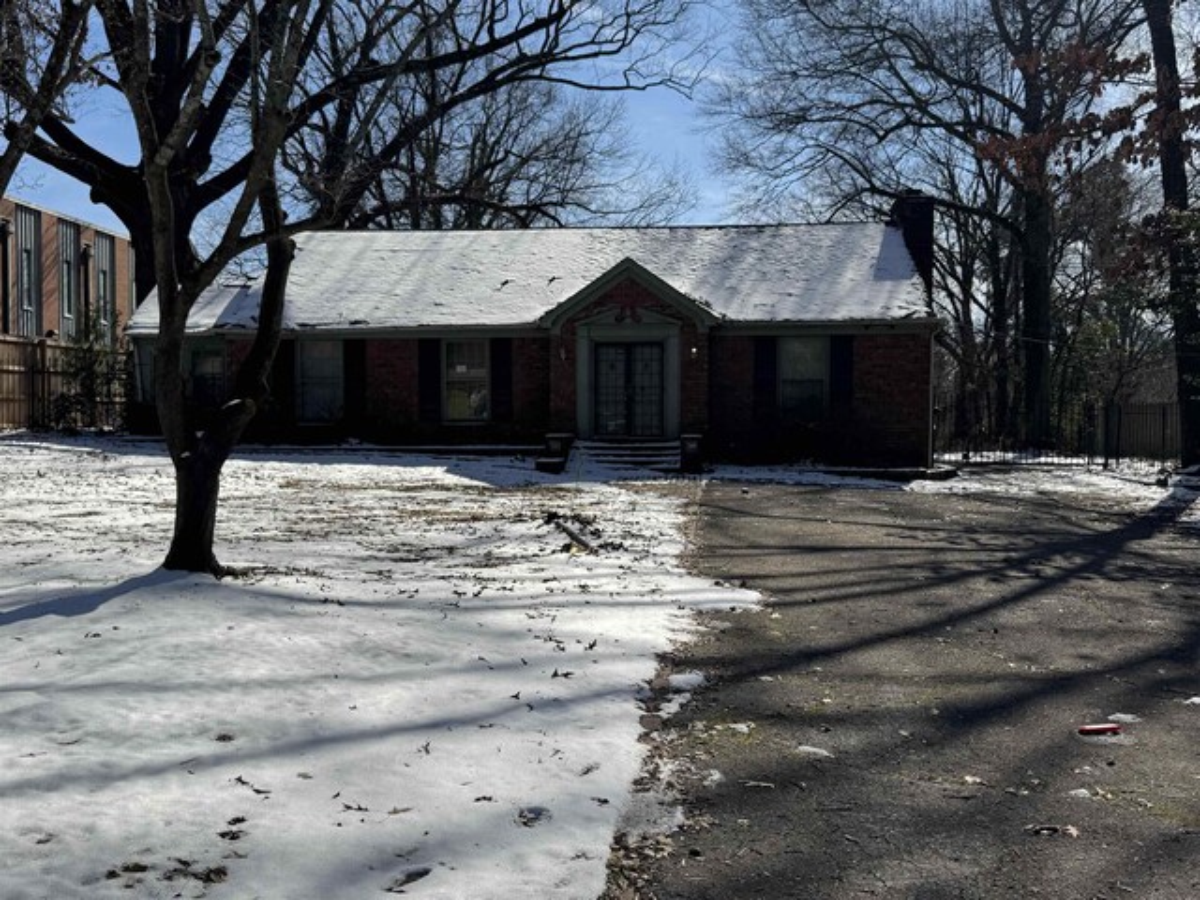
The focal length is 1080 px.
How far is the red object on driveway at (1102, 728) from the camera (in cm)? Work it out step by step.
Opposite edges: (1077, 729), (1120, 728)
True span ≈ 20.8 cm
Span in pixels = sqrt((1120 - 1077)^2 + (729 - 728)^2) = 43 px
Depth = focal length * true span / span in pixels = 1080 * 20.8 / 43 = 522.4 cm
